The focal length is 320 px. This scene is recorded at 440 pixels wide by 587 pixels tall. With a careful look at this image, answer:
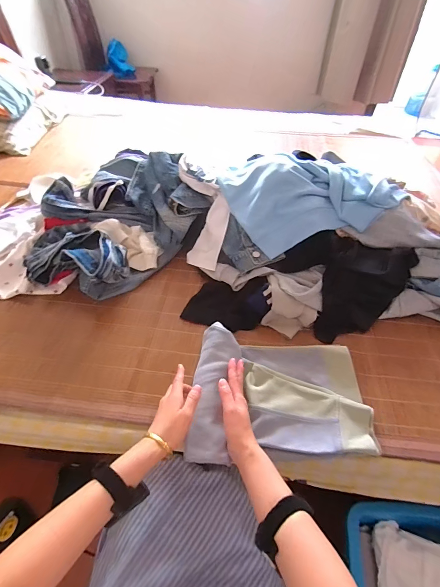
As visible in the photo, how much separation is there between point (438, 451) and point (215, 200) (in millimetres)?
695

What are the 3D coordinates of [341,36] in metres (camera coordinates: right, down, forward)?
(0.778, -1.642, 2.033)

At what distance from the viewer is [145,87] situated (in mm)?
2323

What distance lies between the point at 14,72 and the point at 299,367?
1.603 m

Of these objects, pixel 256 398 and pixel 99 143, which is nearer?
pixel 256 398

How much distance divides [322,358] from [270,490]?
0.278 metres

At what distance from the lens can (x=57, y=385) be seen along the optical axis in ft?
1.949

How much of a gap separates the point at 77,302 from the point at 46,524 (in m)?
0.470

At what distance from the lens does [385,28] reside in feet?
6.480

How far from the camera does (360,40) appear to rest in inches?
79.19

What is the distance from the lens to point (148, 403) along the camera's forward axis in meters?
0.576

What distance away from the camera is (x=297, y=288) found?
0.698m

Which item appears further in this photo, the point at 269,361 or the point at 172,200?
the point at 172,200

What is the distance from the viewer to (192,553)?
1.535 feet

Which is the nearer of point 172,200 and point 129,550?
point 129,550

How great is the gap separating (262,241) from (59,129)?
1232 millimetres

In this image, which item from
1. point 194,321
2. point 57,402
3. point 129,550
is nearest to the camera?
point 129,550

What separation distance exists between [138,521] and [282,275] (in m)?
0.545

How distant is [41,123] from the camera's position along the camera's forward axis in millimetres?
1367

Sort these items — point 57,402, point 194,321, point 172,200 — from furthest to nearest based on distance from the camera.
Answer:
point 172,200 > point 194,321 > point 57,402

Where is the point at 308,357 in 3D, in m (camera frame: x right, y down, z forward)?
(0.175, 0.128, 0.632)

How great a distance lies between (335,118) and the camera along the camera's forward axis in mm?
1660

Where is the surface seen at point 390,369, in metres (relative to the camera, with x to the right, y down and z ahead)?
(0.343, 0.153, 0.640)
